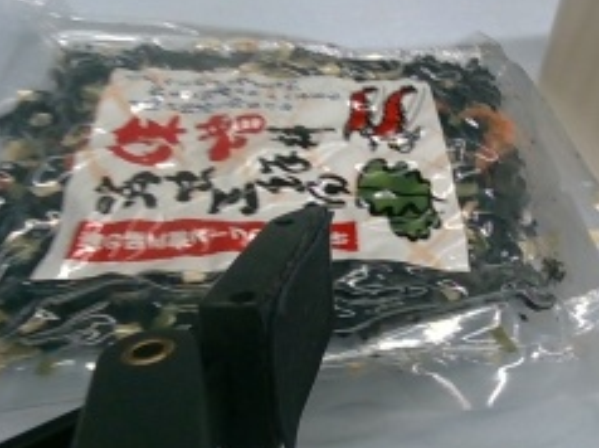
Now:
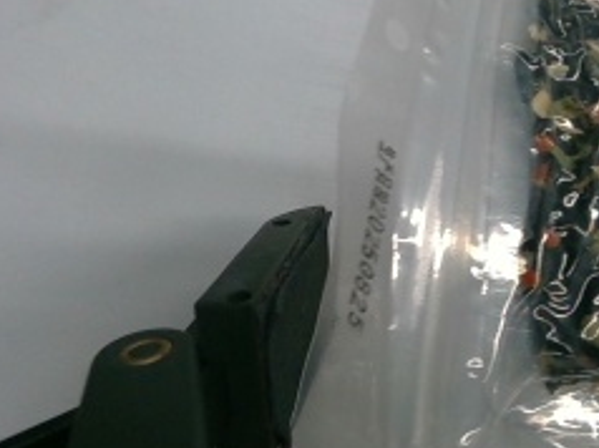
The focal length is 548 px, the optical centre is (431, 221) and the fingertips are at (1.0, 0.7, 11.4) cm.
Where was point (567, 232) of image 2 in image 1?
out of view
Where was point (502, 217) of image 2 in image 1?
out of view
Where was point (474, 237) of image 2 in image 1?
out of view
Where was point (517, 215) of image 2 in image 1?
out of view
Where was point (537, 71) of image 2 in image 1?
[13, 126]
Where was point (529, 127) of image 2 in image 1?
out of view
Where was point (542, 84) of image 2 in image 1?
[21, 134]
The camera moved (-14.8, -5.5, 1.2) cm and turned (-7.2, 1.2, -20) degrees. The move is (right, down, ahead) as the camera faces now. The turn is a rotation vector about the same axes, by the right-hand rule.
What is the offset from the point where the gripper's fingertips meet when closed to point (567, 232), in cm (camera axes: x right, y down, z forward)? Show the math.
Same point in image 1: out of view, so can't triangulate
Depth ≈ 13.0 cm
Right of the camera = (x - centre x) * depth / focal length = (567 - 431) * 13.0 / 548 = 3.2 cm
Down from the camera = (y - centre y) * depth / focal length = (232 - 221) * 13.0 / 548 = 0.3 cm
Offset = (right, down, depth) - fingertips = (3.2, 0.3, 13.0) - (1.0, 0.7, 11.4) = (2.2, -0.4, 1.6) cm
Would the fingertips close on that exact spot? no
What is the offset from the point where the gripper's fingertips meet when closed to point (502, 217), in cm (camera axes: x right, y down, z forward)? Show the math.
Same point in image 1: out of view, so can't triangulate
Depth ≈ 12.9 cm
Right of the camera = (x - centre x) * depth / focal length = (502 - 431) * 12.9 / 548 = 1.7 cm
Down from the camera = (y - centre y) * depth / focal length = (217 - 221) * 12.9 / 548 = -0.1 cm
Offset = (right, down, depth) - fingertips = (1.7, -0.1, 12.9) - (1.0, 0.7, 11.4) = (0.7, -0.8, 1.5) cm
Would the fingertips close on that exact spot? no
